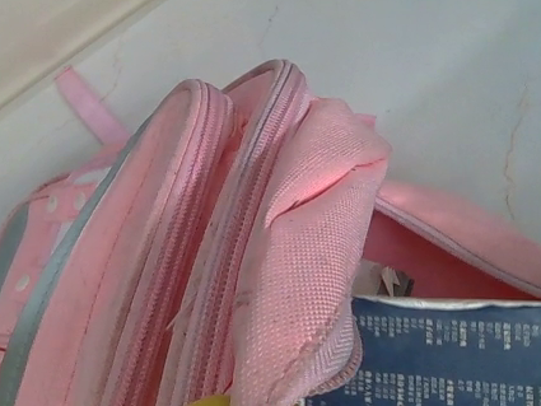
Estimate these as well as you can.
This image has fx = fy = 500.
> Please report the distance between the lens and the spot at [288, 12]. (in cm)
57.3cm.
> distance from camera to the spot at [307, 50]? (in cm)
54.5cm.
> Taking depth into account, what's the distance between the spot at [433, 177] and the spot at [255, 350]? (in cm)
41.6cm.
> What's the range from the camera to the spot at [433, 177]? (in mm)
465mm.
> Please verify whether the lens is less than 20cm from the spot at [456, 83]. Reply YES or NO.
NO.
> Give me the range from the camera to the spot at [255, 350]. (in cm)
7.9cm.
